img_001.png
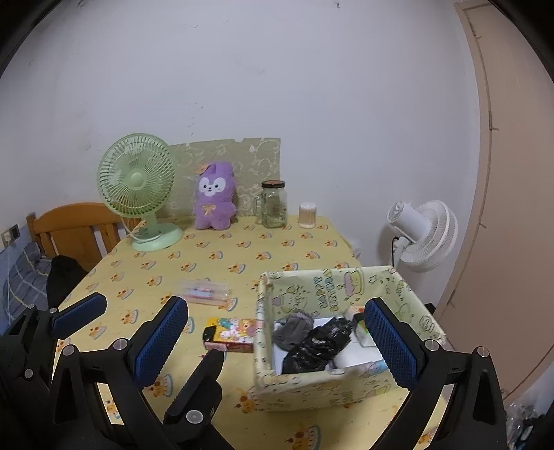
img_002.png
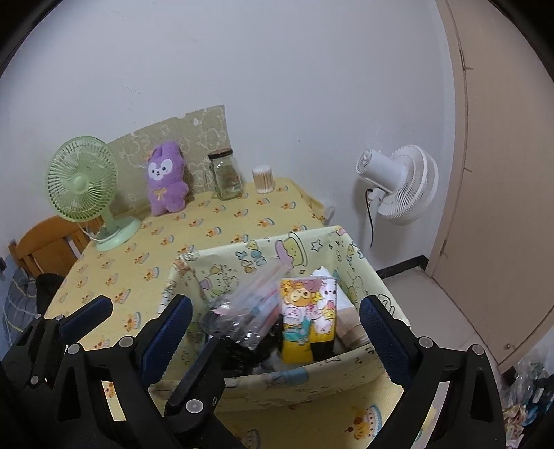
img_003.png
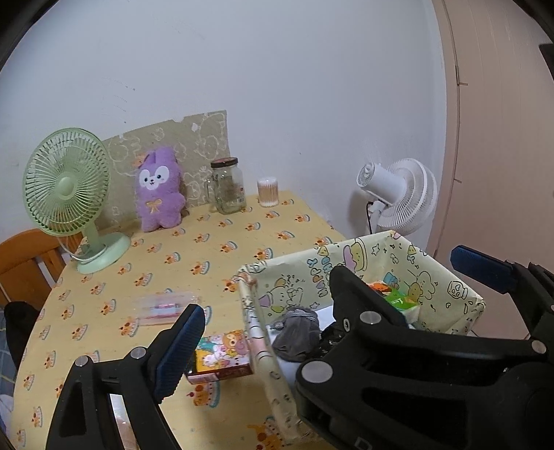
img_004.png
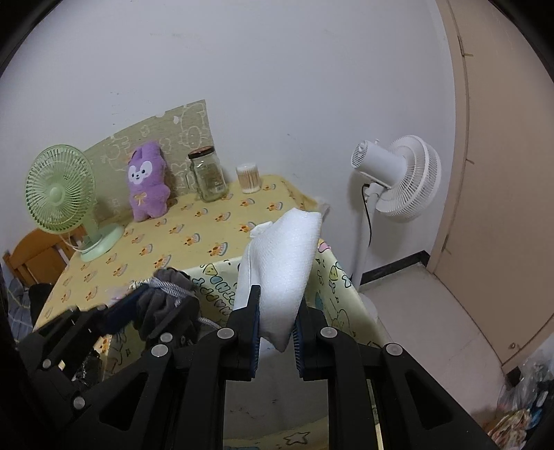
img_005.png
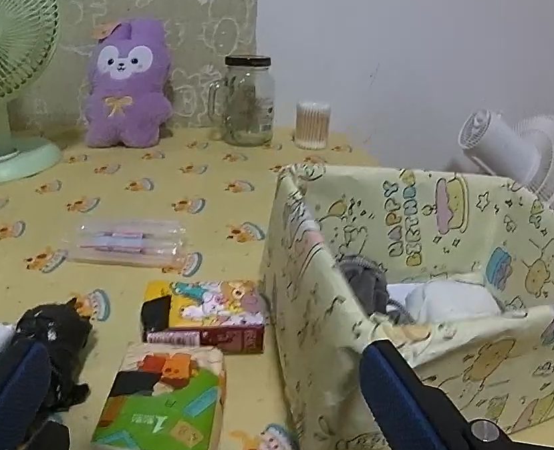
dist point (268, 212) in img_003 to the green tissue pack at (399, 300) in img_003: 43 centimeters.
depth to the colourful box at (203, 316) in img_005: 24 centimeters.
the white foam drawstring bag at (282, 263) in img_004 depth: 10 centimeters.
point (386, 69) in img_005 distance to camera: 76 centimeters.
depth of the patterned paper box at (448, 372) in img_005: 14 centimeters.
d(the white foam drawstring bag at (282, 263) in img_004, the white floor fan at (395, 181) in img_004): 60 centimeters.
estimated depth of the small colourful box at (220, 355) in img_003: 20 centimeters.
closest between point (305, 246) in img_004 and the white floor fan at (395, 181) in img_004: Point (305, 246) in img_004.
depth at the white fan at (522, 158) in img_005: 69 centimeters.
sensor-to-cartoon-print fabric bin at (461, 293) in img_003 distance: 16 centimeters.
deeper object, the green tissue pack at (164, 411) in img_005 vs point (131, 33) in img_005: Point (131, 33) in img_005.
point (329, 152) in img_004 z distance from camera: 67 centimeters.
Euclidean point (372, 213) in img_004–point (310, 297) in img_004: 53 centimeters.
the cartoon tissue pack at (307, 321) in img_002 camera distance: 17 centimeters.
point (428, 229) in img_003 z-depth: 109 centimeters.
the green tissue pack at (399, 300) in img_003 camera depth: 21 centimeters.
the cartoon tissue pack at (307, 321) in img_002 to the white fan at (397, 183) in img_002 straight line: 62 centimeters.
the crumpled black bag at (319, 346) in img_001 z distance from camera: 22 centimeters.
